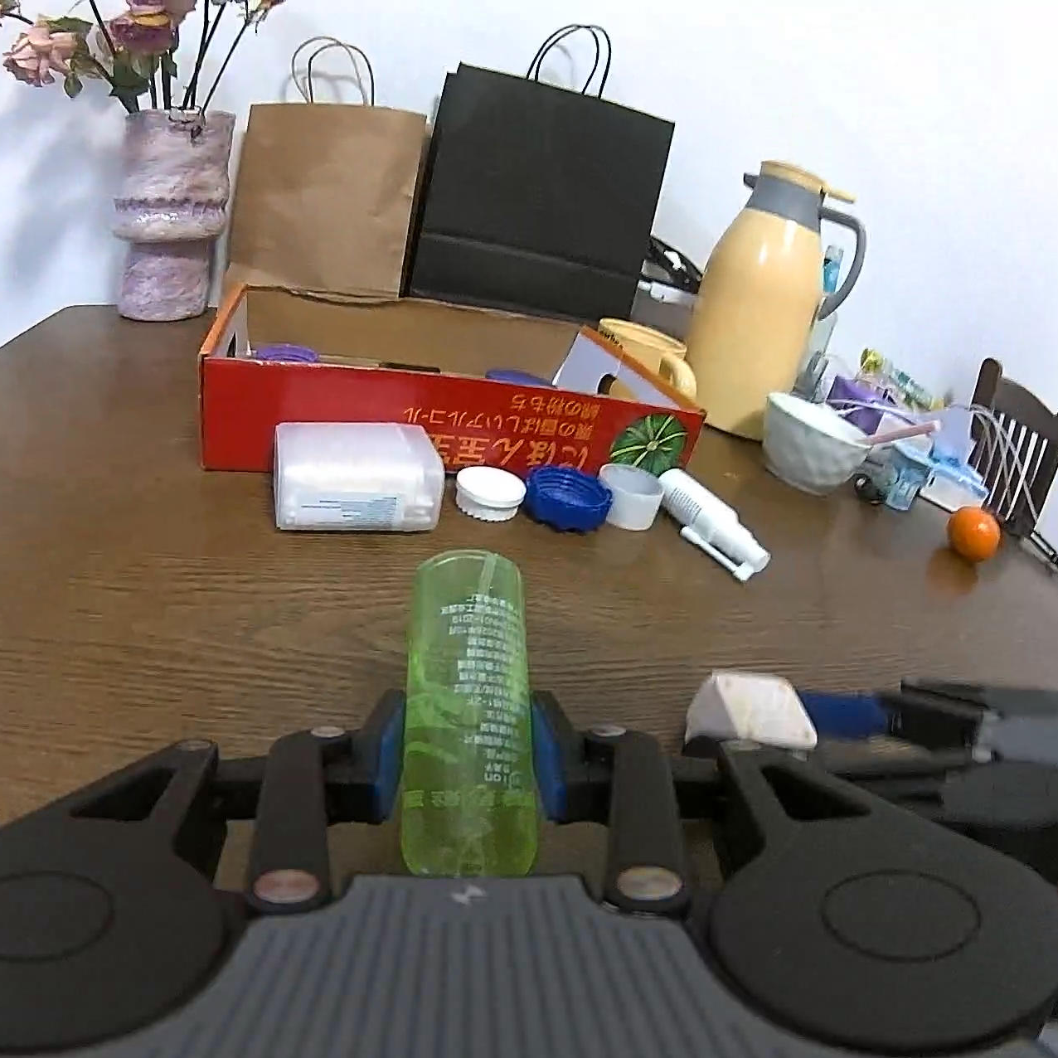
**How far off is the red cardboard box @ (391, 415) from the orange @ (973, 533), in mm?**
590mm

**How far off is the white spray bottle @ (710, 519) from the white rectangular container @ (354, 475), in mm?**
224mm

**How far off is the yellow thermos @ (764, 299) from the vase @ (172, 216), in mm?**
614mm

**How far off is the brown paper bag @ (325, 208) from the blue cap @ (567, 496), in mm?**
460mm

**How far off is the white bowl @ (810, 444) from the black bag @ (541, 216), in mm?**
362mm

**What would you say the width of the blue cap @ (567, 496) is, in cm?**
5.2cm

